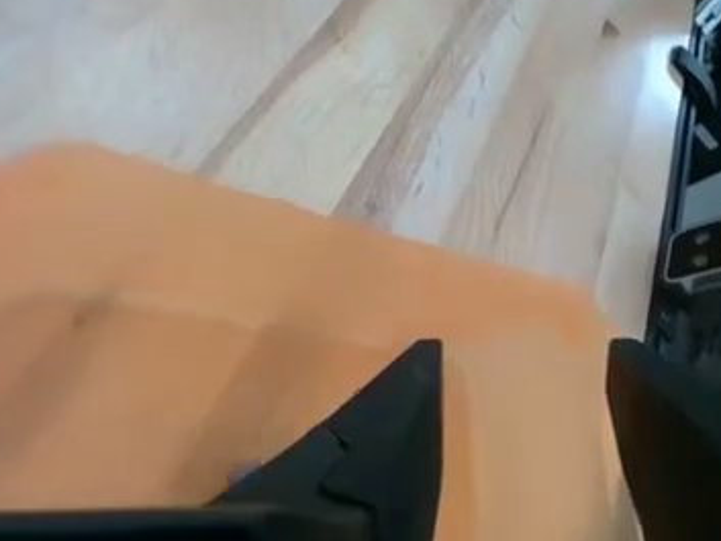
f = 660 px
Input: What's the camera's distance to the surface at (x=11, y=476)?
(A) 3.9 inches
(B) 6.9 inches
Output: B
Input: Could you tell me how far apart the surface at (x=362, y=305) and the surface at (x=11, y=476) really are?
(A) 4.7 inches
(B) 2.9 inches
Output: A
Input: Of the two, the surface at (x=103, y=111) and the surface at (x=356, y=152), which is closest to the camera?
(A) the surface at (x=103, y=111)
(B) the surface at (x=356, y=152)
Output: A
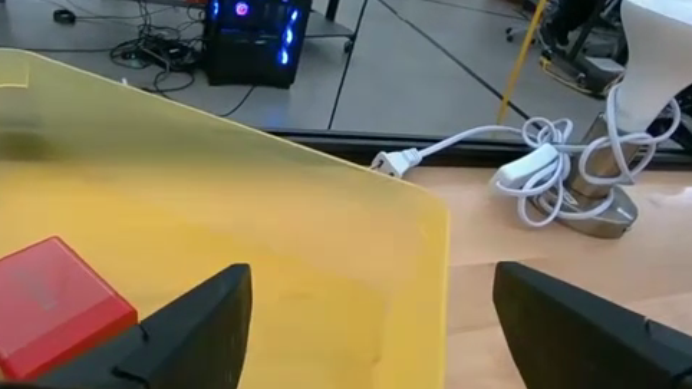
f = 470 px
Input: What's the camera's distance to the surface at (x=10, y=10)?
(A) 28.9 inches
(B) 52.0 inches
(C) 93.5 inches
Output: C
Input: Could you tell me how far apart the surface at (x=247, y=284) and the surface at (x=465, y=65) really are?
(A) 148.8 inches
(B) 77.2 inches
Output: A
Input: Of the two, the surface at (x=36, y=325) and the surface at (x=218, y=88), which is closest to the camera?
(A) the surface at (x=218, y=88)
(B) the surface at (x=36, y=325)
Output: B
